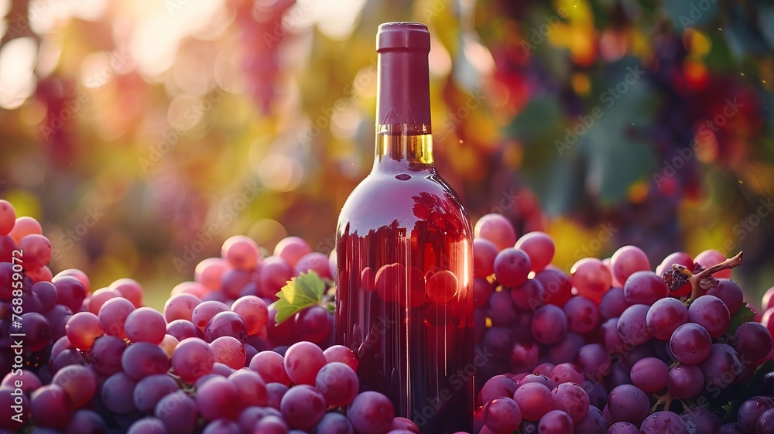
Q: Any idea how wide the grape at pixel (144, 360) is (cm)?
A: 2.3 cm
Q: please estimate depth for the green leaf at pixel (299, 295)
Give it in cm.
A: 60.7 cm
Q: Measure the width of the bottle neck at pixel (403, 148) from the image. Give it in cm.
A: 3.1 cm
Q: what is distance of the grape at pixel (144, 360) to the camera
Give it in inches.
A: 19.6 in
